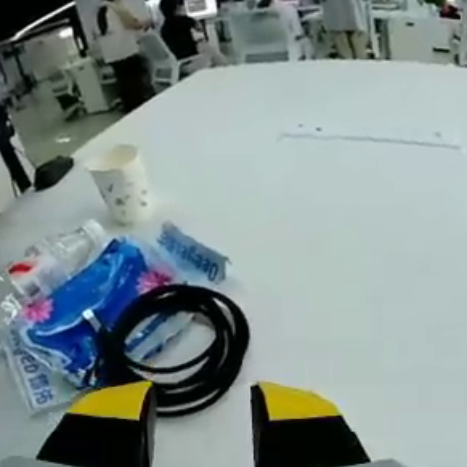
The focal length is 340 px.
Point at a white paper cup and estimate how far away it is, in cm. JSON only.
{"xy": [119, 174], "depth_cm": 36.4}
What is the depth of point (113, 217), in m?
0.436
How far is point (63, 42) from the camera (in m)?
4.257
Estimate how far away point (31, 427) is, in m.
0.211
